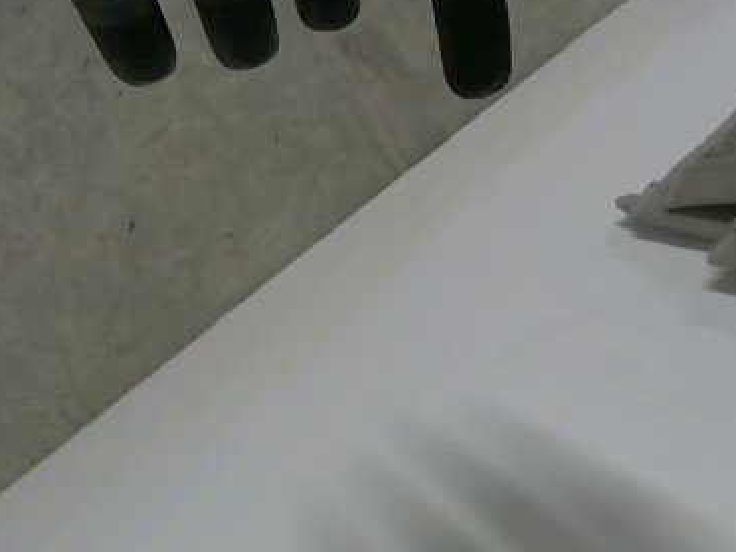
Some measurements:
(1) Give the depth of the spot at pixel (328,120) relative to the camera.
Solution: 677 millimetres
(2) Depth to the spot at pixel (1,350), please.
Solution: 619 millimetres
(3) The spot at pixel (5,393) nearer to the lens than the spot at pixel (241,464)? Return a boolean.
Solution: False
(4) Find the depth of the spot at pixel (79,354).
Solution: 637 millimetres
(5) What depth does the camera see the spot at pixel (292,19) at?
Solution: 654 millimetres
